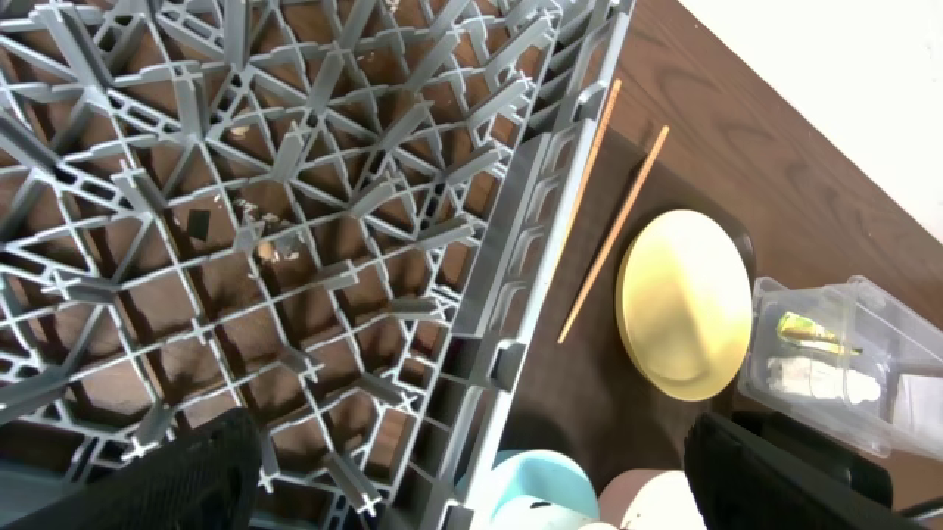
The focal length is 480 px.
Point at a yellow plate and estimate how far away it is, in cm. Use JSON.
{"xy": [682, 289], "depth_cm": 48.5}
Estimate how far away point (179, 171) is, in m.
0.283
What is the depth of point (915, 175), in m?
0.669
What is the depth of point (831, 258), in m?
0.631
